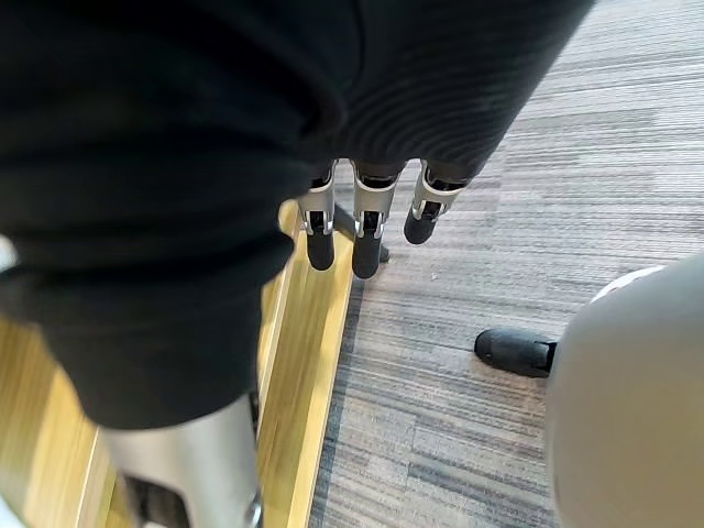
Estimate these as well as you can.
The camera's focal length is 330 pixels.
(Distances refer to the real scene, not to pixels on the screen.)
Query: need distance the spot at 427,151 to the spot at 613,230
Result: 22.1 in
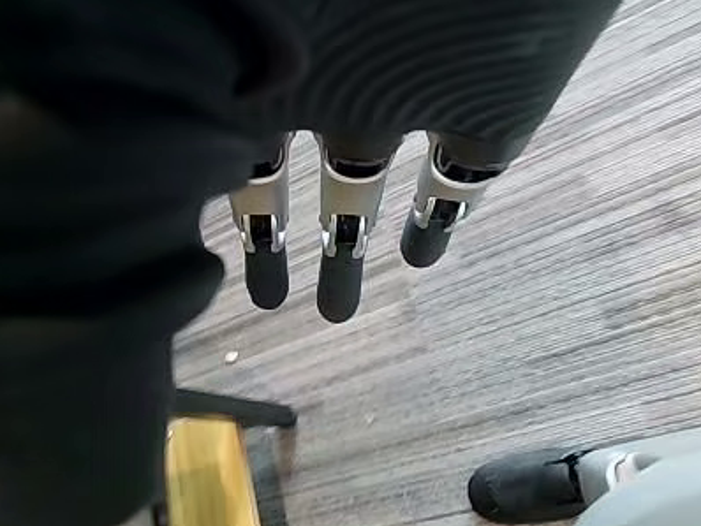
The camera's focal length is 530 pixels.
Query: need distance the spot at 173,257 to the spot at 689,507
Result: 5.4 in
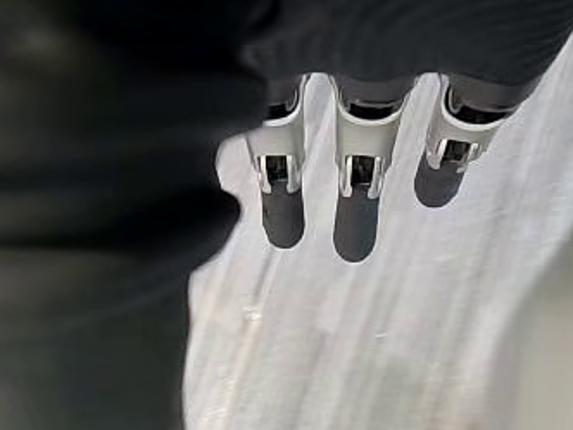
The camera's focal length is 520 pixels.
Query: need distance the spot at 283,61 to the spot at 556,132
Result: 23.2 in
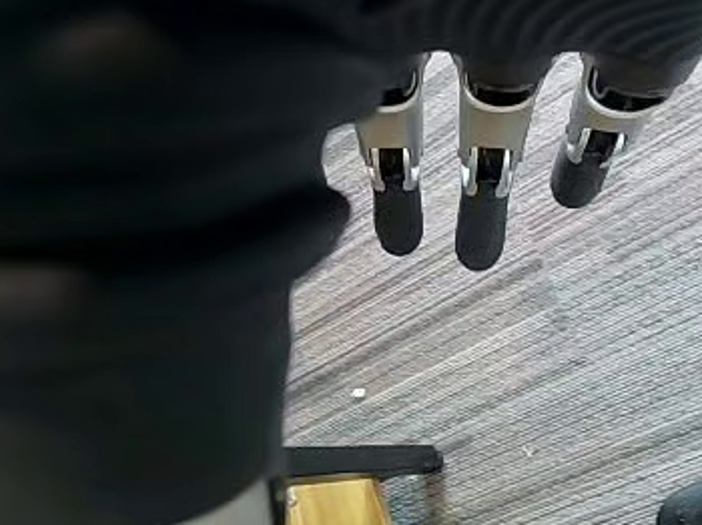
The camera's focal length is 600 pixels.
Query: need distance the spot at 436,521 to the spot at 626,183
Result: 15.4 in
